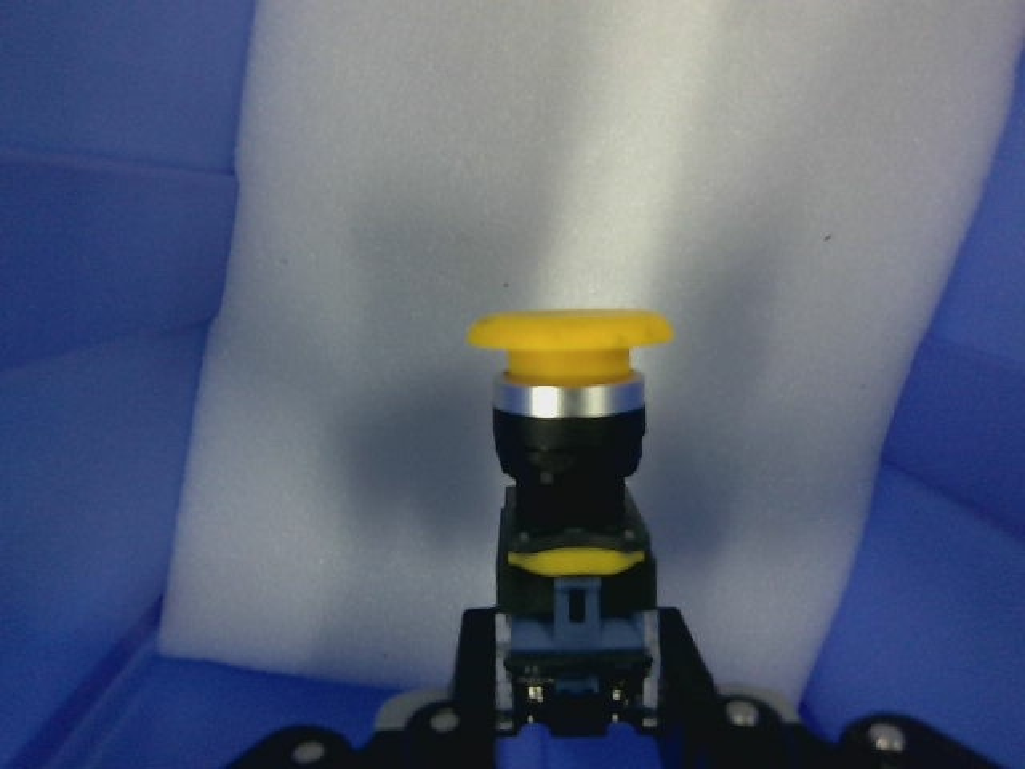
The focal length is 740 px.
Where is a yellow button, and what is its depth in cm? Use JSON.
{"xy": [570, 348], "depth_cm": 12.7}
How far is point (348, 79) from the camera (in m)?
0.167
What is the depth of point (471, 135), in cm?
17.1
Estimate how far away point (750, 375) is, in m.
0.186
